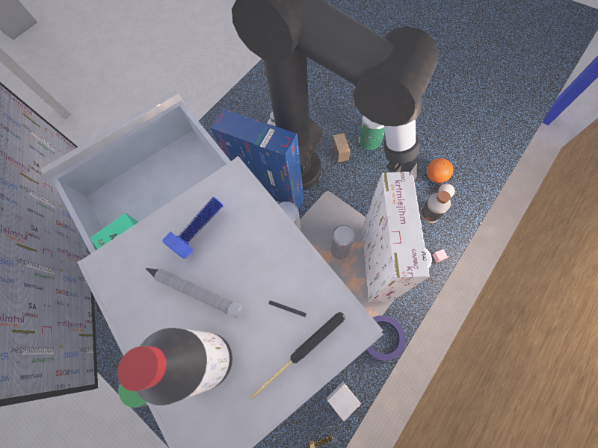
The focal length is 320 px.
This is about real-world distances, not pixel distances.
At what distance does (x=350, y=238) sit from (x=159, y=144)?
0.46 metres

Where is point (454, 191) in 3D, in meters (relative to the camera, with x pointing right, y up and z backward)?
(0.437, 0.092, -0.892)

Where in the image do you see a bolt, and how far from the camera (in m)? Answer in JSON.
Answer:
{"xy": [320, 442], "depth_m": 0.711}

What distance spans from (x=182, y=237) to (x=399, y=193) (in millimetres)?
397

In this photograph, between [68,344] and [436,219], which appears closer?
[68,344]

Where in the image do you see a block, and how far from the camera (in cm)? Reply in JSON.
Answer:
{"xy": [343, 401], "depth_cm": 70.3}

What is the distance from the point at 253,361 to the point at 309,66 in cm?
106.9

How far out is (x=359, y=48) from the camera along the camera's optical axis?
497 mm

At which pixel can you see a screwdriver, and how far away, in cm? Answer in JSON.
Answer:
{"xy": [309, 345], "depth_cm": 36.0}

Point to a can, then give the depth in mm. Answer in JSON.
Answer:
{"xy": [341, 241], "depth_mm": 752}

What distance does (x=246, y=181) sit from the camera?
456 millimetres

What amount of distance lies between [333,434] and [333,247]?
0.43 metres

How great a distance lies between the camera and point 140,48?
213.5cm

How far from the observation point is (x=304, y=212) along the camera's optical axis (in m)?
0.93

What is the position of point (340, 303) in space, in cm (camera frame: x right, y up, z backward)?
(5.1, -9.7, -38.6)

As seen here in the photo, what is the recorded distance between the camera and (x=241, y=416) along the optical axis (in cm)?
34.9

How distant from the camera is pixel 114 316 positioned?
397mm

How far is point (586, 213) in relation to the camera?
1002mm

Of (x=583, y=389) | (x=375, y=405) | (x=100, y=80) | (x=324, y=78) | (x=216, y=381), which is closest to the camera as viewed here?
(x=216, y=381)

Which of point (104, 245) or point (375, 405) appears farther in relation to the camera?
point (375, 405)

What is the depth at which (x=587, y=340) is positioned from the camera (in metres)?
0.66
